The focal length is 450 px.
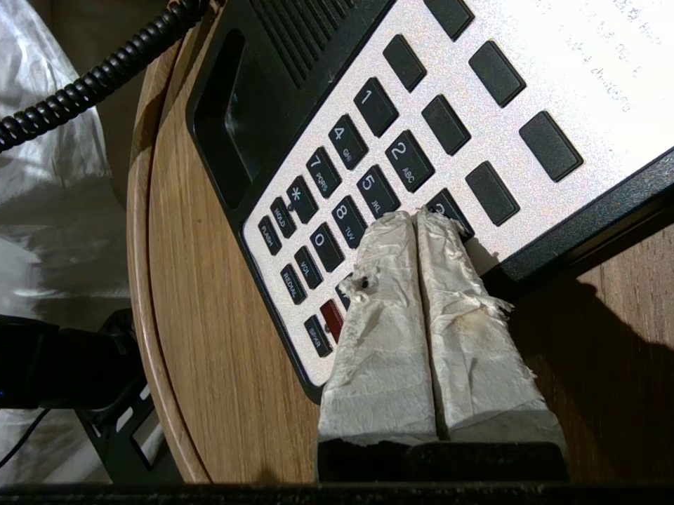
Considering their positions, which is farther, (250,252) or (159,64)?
(159,64)

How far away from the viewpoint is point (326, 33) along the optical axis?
0.146 meters

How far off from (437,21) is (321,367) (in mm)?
122

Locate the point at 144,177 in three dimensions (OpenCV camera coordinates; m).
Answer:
(-0.133, -0.052, 0.324)

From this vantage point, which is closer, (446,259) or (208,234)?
(446,259)

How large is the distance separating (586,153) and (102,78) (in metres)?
0.263

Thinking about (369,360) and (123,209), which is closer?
(369,360)

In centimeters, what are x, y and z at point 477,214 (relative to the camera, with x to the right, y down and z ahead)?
(3.6, -0.9, 11.3)

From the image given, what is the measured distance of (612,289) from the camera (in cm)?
12.6

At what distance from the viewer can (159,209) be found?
318 mm

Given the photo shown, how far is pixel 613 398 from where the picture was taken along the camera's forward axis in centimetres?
12.9

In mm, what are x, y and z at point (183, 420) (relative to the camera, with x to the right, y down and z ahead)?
(-101, 112, 306)

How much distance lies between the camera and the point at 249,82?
0.203 metres

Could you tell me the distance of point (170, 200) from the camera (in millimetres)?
307

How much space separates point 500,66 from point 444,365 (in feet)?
0.235

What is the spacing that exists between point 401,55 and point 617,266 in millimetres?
87

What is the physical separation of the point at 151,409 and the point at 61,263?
0.651ft

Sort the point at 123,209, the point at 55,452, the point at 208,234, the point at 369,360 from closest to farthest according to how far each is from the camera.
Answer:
the point at 369,360 < the point at 208,234 < the point at 123,209 < the point at 55,452

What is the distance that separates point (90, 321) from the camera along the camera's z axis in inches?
24.77

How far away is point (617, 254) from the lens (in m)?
0.125

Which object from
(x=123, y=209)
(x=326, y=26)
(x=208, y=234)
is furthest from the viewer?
(x=123, y=209)

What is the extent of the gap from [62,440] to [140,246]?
54.5cm

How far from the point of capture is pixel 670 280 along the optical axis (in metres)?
0.116
